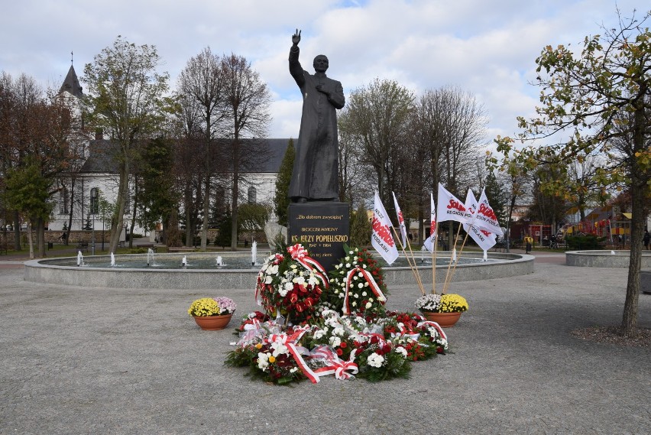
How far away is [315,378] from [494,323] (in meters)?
4.62

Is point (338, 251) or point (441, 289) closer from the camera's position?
point (338, 251)

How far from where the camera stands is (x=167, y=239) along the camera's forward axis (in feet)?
123

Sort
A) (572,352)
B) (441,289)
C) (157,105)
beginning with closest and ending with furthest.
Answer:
(572,352) → (441,289) → (157,105)

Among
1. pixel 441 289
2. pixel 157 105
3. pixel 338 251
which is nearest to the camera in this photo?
pixel 338 251

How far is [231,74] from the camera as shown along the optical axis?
34.9m

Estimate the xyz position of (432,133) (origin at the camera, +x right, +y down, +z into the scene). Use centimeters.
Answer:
(763, -597, 3591)

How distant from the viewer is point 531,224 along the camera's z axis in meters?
53.2

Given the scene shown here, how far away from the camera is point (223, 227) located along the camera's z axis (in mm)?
42000

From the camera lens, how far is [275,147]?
249 feet

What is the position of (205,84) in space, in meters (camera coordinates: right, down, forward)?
(-8.21, -9.12, 34.69)

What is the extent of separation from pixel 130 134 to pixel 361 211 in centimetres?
1525

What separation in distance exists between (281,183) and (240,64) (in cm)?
1515

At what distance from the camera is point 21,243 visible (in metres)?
48.8

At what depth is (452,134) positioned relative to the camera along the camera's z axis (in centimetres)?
3569

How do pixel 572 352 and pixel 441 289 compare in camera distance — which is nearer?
pixel 572 352

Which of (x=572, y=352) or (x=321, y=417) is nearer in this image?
(x=321, y=417)

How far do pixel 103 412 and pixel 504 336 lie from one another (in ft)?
19.2

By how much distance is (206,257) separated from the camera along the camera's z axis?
25547 millimetres

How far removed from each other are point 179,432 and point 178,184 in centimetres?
3451

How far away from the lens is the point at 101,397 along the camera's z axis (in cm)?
511

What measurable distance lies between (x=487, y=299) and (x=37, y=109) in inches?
1225

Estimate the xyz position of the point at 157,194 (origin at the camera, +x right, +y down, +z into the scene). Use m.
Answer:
(-14.63, -2.00, 44.09)
